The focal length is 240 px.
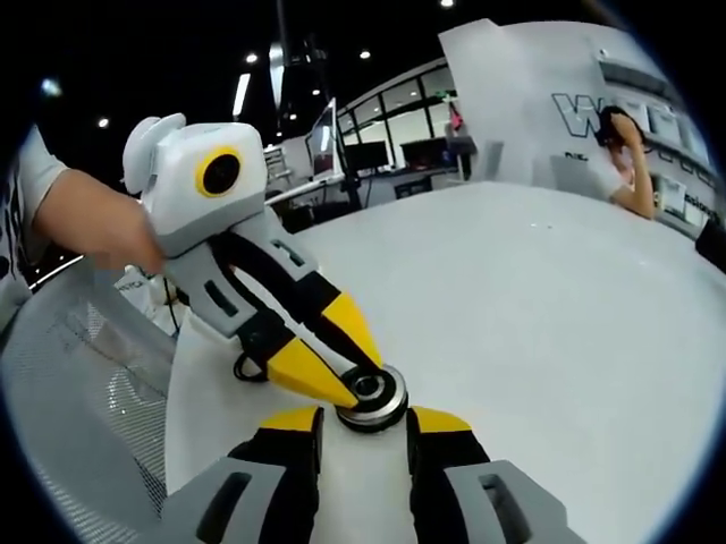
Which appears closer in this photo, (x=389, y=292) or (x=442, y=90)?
(x=389, y=292)

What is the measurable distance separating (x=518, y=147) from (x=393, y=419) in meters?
2.40

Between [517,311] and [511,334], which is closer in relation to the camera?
[511,334]

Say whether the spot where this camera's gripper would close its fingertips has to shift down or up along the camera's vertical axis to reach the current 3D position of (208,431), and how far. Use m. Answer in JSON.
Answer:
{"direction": "down", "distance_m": 0.040}

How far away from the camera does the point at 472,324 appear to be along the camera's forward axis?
177 mm

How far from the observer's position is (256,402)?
14.5 cm

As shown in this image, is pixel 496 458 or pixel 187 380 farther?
pixel 187 380

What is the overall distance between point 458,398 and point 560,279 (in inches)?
7.53

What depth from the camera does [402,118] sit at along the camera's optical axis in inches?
123.13

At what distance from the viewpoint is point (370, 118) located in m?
3.54

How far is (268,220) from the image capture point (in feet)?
0.48

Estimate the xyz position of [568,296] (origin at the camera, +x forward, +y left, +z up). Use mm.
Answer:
(173, -200, -7)

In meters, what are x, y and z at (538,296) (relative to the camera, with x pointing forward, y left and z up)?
(0.186, -0.166, -0.007)

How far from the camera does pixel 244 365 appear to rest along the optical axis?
7.22 inches

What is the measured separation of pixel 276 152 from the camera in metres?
3.96

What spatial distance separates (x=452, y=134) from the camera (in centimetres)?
204.5

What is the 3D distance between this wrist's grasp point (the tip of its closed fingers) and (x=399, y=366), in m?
0.04

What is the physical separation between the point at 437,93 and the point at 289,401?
385.3 cm

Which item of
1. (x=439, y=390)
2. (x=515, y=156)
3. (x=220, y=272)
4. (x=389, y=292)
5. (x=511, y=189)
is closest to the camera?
(x=220, y=272)

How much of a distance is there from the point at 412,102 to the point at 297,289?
4031 mm

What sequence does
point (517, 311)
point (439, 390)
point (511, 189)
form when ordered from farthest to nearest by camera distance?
1. point (511, 189)
2. point (517, 311)
3. point (439, 390)

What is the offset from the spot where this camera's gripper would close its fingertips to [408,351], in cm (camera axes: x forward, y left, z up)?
(4.2, -2.8, 1.6)

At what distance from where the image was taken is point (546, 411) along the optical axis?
95 mm

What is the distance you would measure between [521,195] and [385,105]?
382.9 centimetres

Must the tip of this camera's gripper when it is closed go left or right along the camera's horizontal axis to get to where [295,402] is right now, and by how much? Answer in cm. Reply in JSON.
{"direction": "left", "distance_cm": 5.0}

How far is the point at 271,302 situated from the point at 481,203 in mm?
549

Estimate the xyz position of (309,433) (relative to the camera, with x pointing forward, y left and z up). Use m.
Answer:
(0.076, 0.021, -0.054)
